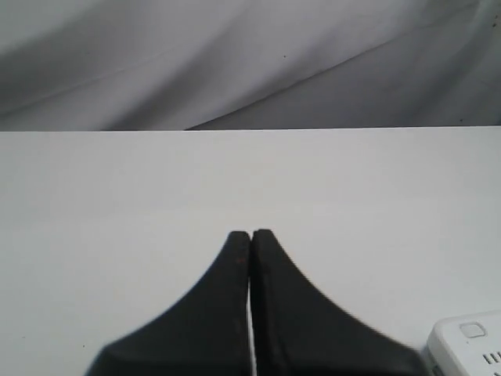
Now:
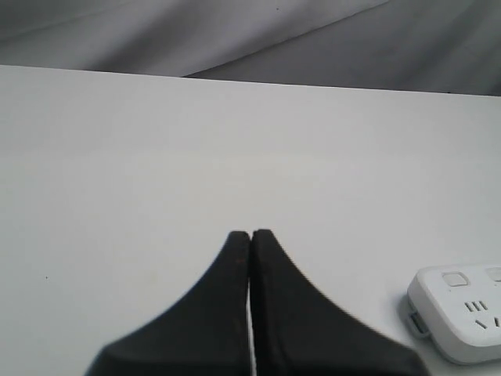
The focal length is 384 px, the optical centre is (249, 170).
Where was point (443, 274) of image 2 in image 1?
[460, 325]
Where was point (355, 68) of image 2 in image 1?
[364, 104]
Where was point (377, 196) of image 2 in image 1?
[392, 242]
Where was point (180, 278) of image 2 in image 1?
hidden
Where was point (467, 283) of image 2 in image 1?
[484, 333]
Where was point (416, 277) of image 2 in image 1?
[434, 329]
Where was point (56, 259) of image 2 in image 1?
[91, 327]
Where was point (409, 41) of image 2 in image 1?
[415, 75]
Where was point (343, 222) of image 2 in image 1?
[360, 271]
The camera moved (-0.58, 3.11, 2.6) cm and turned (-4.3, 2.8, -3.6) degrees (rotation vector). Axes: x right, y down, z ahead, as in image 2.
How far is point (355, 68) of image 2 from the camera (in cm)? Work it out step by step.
Match in image 1: (364, 104)
Lens distortion: small
Corrected for the turn = (364, 104) rotated by (4.3, -2.8, 3.6) degrees = (350, 82)
Shift in y = 82 - 68 = 14 px
Pixels from centre = 82 - 170 = -88 px
Depth = (focal length * move down - pixels from centre * move ahead) / shift = (384 * 3.11 - (-88) * 2.6) / 14 = (1194.24 - (-228.8)) / 14 = 1423.04 / 14 = 101.6 cm
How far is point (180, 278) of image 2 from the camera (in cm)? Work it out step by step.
Match in image 1: hidden, so can't triangulate
Depth by eye ~ 33.1 cm
